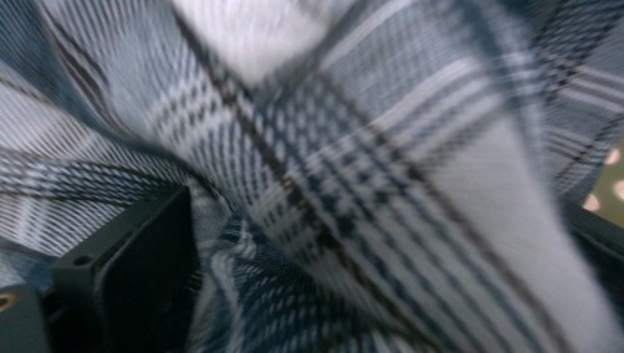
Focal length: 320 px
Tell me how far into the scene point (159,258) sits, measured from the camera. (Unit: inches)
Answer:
It's roughly 2.9 in from the lens.
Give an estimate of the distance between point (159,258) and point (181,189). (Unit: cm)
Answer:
approx 1.9 cm
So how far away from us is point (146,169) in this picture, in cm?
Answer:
Roughly 8.5 cm from the viewpoint.
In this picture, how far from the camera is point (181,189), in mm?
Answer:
85 mm.
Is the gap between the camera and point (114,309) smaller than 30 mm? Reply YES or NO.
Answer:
NO
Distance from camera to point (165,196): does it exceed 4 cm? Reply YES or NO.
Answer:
YES
